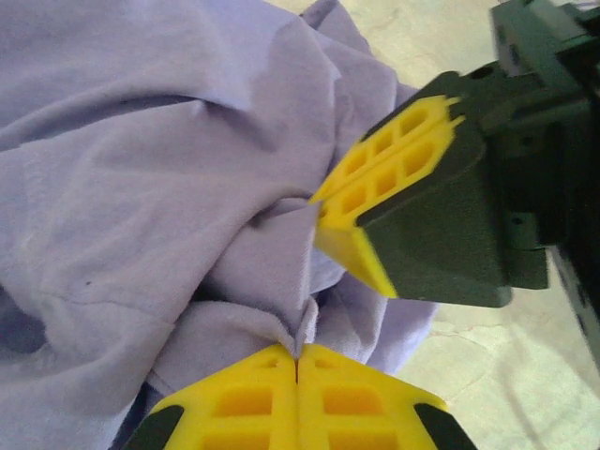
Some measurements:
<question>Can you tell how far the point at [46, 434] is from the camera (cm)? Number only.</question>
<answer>10.8</answer>
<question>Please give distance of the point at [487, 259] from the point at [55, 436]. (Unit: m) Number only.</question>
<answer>0.136</answer>
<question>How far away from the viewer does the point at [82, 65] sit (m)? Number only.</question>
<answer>0.175</answer>
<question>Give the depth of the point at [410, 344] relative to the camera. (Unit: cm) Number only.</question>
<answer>21.5</answer>
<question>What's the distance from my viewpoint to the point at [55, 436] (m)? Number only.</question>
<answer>0.109</answer>
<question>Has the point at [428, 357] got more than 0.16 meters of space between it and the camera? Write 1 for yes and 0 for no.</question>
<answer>1</answer>
